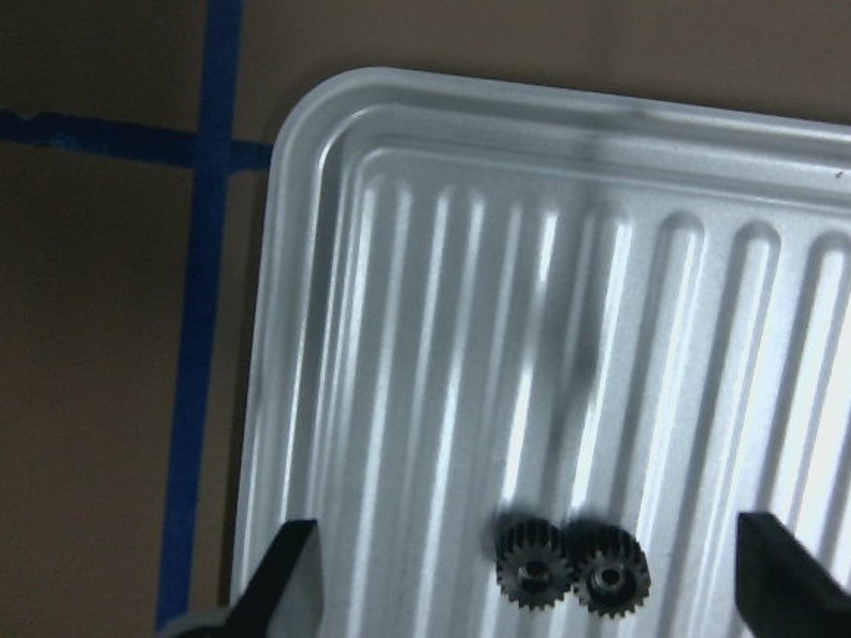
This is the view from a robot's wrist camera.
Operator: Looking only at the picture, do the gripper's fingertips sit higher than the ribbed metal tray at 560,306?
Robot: No.
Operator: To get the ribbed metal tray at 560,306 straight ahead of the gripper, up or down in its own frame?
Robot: Go up.
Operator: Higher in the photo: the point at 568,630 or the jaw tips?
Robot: The jaw tips are higher in the photo.
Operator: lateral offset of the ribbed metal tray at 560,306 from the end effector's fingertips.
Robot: Approximately 1.2cm right.
